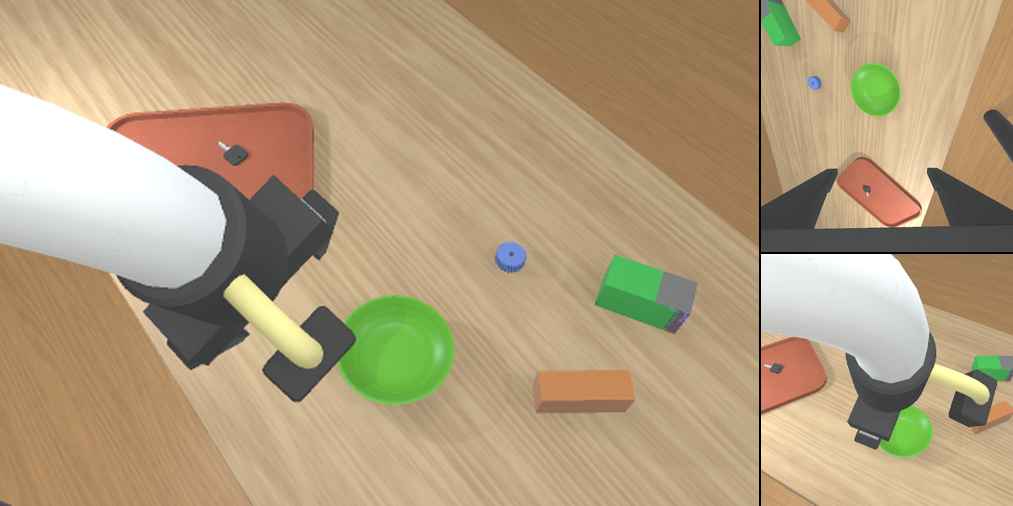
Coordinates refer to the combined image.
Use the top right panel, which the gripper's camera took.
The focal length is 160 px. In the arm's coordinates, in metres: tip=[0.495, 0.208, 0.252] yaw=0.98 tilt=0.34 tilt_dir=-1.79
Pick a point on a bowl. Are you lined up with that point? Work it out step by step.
Bowl: at (876, 89)
Spot straight below the gripper: (920, 90)
Offset right in the picture ≈ -0.109 m
Offset up in the picture ≈ -0.003 m
Picture right, in the arm's axes = (cos(yaw), sin(yaw)) = (cos(0.98), sin(0.98)) = (0.557, 0.830)
Picture up, in the arm's axes = (-sin(yaw), cos(yaw)) = (-0.830, 0.557)
Move = offset right × picture right + offset up × picture up = -0.109 × (0.557, 0.830) + (-0.003) × (-0.830, 0.557) = (-0.058, -0.092) m
New position = tip + move = (0.495, 0.208) + (-0.058, -0.092) = (0.437, 0.116) m
Length of the move = √((-0.058)² + (-0.092)²) = 0.109 m
Lined up (within 0.02 m)? 0.109 ≥ 0.02, so no
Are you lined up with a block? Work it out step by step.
Block: at (830, 14)
Spot straight below the gripper: (920, 90)
Offset right in the picture ≈ -0.188 m
Offset up in the picture ≈ 0.150 m
Picture right, in the arm's axes = (cos(yaw), sin(yaw)) = (cos(0.98), sin(0.98)) = (0.557, 0.830)
Picture up, in the arm's axes = (-sin(yaw), cos(yaw)) = (-0.830, 0.557)
Move = offset right × picture right + offset up × picture up = -0.188 × (0.557, 0.830) + 0.150 × (-0.830, 0.557) = (-0.229, -0.072) m
New position = tip + move = (0.495, 0.208) + (-0.229, -0.072) = (0.266, 0.136) m
Length of the move = √((-0.229)² + (-0.072)²) = 0.240 m
Lined up (within 0.02 m)? 0.240 ≥ 0.02, so no
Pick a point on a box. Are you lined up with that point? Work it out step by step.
Box: at (778, 23)
Spot straight below the gripper: (920, 90)
Offset right in the picture ≈ -0.319 m
Offset up in the picture ≈ 0.136 m
Picture right, in the arm's axes = (cos(yaw), sin(yaw)) = (cos(0.98), sin(0.98)) = (0.557, 0.830)
Picture up, in the arm's axes = (-sin(yaw), cos(yaw)) = (-0.830, 0.557)
Move = offset right × picture right + offset up × picture up = -0.319 × (0.557, 0.830) + 0.136 × (-0.830, 0.557) = (-0.291, -0.189) m
New position = tip + move = (0.495, 0.208) + (-0.291, -0.189) = (0.204, 0.019) m
Length of the move = √((-0.291)² + (-0.189)²) = 0.347 m
Lined up (within 0.02 m)? 0.347 ≥ 0.02, so no
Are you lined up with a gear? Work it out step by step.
Gear: at (814, 82)
Spot straight below the gripper: (920, 90)
Offset right in the picture ≈ -0.279 m
Offset up in the picture ≈ 0.005 m
Picture right, in the arm's axes = (cos(yaw), sin(yaw)) = (cos(0.98), sin(0.98)) = (0.557, 0.830)
Picture up, in the arm's axes = (-sin(yaw), cos(yaw)) = (-0.830, 0.557)
Move = offset right × picture right + offset up × picture up = -0.279 × (0.557, 0.830) + 0.005 × (-0.830, 0.557) = (-0.160, -0.229) m
New position = tip + move = (0.495, 0.208) + (-0.160, -0.229) = (0.335, -0.021) m
Length of the move = √((-0.160)² + (-0.229)²) = 0.279 m
Lined up (within 0.02 m)? 0.279 ≥ 0.02, so no
